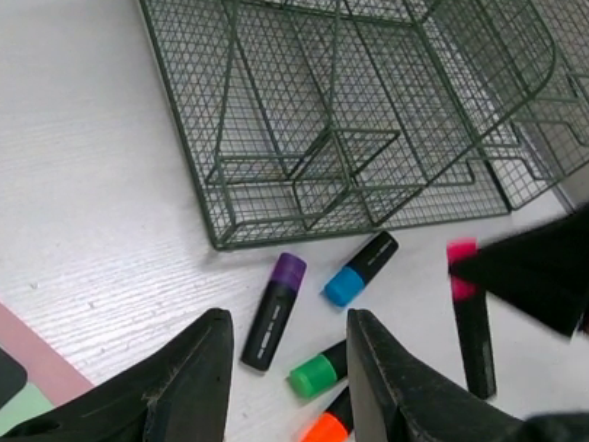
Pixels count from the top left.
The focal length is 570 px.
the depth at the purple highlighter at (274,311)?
45.6 cm
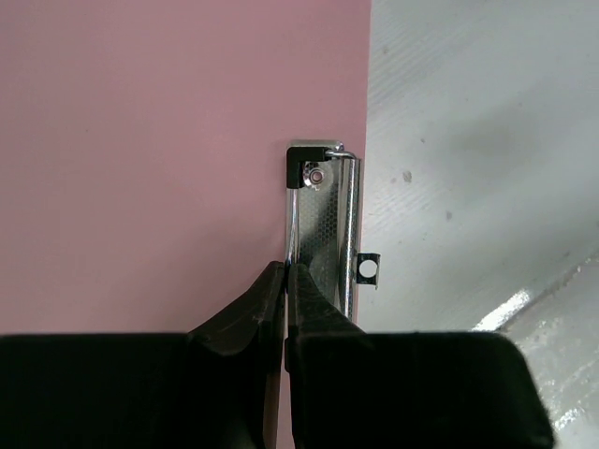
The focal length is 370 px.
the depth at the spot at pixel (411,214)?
26.3 cm
